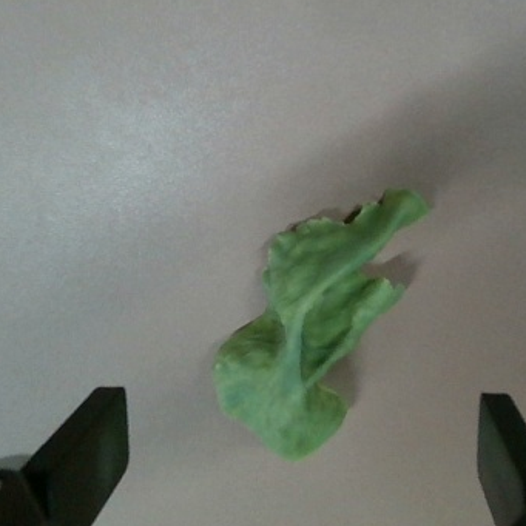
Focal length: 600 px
(1) How far in front of the end effector tip, along its axis, is the lettuce near <313, 329>? Round it. Answer in a sentence.
Solution: The lettuce near <313, 329> lies ahead of the gripper tips, along the gripper axis, by 8 cm.
